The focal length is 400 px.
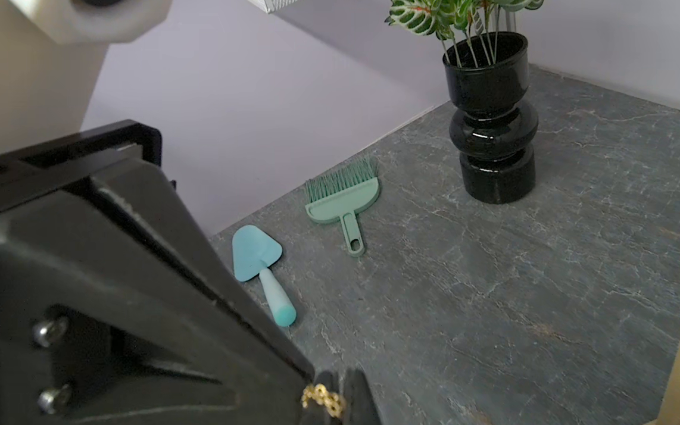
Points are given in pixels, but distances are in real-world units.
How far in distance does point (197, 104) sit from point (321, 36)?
21.9 centimetres

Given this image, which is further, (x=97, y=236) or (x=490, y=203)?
(x=490, y=203)

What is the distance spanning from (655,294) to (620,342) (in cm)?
6.1

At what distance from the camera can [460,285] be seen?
0.452 metres

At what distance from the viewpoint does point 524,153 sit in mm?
485

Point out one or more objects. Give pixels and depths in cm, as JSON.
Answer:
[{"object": "blue trowel", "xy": [262, 268], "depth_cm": 55.3}]

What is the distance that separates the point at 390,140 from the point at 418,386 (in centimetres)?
40.9

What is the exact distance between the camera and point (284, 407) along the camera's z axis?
101 millimetres

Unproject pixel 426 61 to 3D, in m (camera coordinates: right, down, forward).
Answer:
(0.158, -0.261, 0.713)

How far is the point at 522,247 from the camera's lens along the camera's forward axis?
46.1cm

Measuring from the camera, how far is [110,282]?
0.090 meters

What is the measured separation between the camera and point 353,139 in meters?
0.723

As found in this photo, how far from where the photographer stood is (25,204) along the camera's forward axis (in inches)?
3.65

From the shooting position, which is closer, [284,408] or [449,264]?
[284,408]

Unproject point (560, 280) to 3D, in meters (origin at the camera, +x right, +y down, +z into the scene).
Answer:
(0.225, 0.063, 0.420)

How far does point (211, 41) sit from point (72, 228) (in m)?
0.539

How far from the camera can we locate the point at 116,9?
0.273 ft
